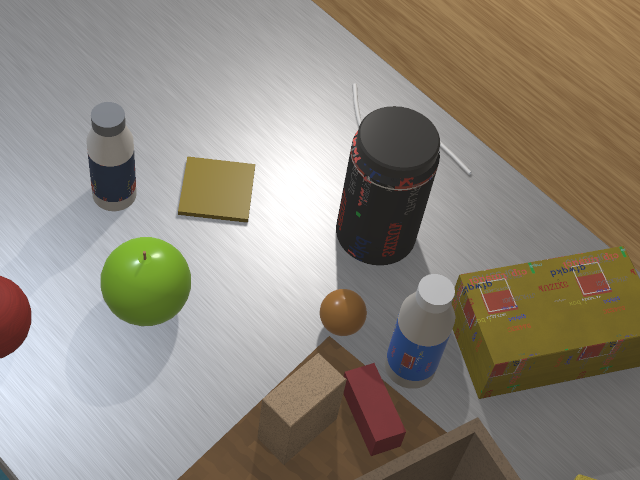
> Depth estimate for the spot at pixel (444, 181), please. (Unit: millimetres) Use a full sentence.
Relative to the camera, the spot at pixel (444, 181) sits at a depth of 1147 mm.
> I want to know how far the bottle seen at (421, 333) is from the camera. (Unit: millimetres) Use a full sentence.
The z-distance from the camera to the bottle seen at (421, 333) is 932 mm.
> Please estimate how far the bottle seen at (421, 333) lies from the box seen at (548, 321). (Unit: millimetres) Use a full sentence.
The segment joining the bottle seen at (421, 333) and the box seen at (548, 321) has a length of 128 mm.
> How far into the scene is the box seen at (548, 321), counting from the camera? (Unit: millimetres) Use a full sentence.
The distance from the camera to the box seen at (548, 321) is 986 mm.
> How far is the spot at pixel (607, 172) from the ball seen at (343, 312)? (Unit: millimetres) Use a full sentence.
The Euclidean distance from the spot at pixel (607, 172) to the ball seen at (343, 312) measures 416 mm.
> Where along the depth axis is the tile seen at (217, 189), counting from the camera? (Unit: millimetres) Use a full sentence.
From where the picture was taken, the tile seen at (217, 189) is about 1105 mm away.
> Looking at this photo, is the ball seen at (343, 312) or the spot at pixel (607, 172) farther from where the picture was taken? Use a full sentence.
From the camera's viewpoint, the farther of the ball seen at (343, 312) and the spot at pixel (607, 172) is the spot at pixel (607, 172).
> Is the spot at pixel (394, 461) farther from the camera than the spot at pixel (525, 302), or is it the other way around? Use a full sentence.
Comparing how far the spot at pixel (394, 461) and the spot at pixel (525, 302) are from the camera, the farther is the spot at pixel (525, 302).
